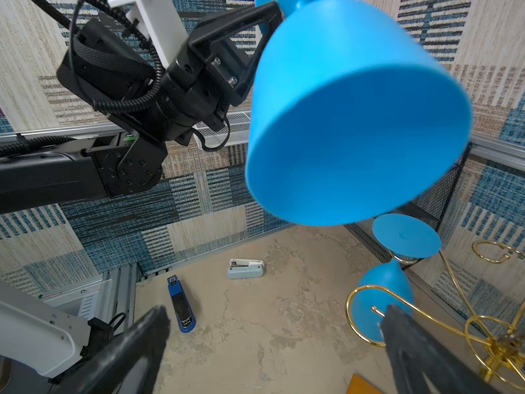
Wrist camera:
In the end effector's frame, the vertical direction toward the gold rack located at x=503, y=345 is down.
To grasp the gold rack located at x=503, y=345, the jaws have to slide right.
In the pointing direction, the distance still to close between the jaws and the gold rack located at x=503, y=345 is 5.5 cm.
